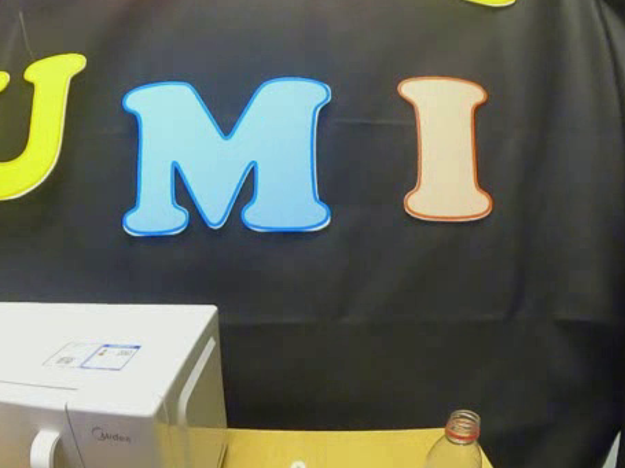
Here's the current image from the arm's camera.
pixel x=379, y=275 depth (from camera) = 70.7 cm
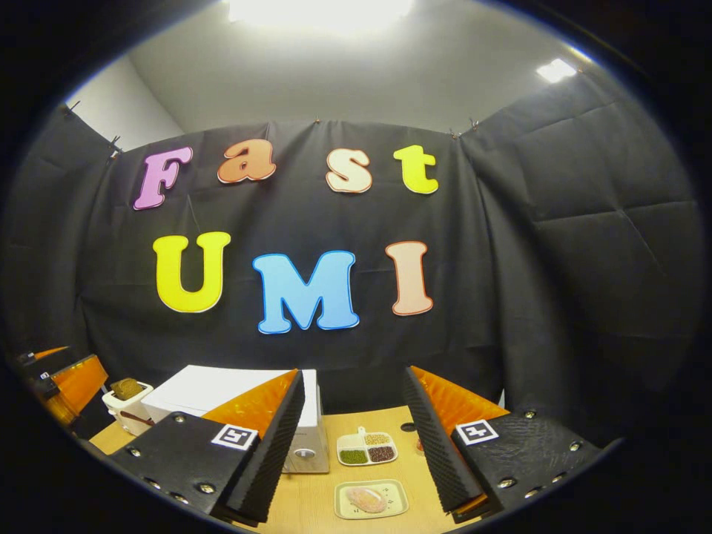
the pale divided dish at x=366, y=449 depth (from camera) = 44.9 cm
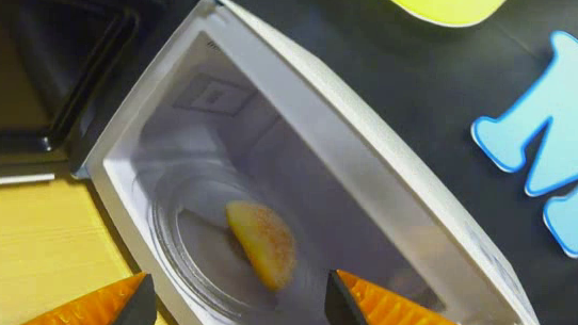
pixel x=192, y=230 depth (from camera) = 30.9 cm
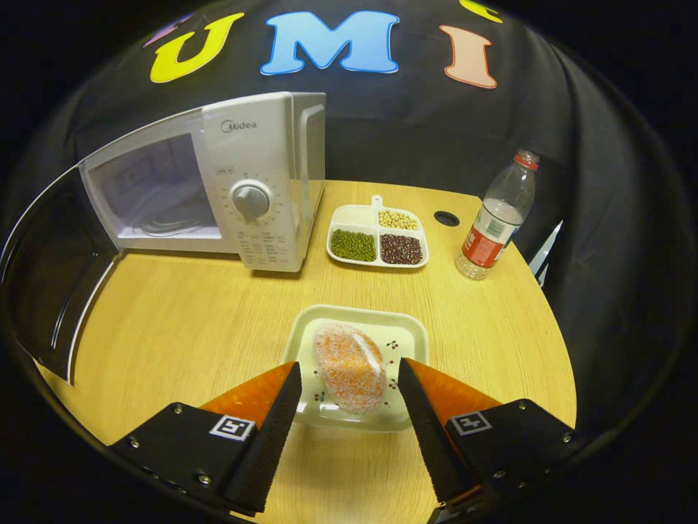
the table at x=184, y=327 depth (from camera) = 23.3 cm
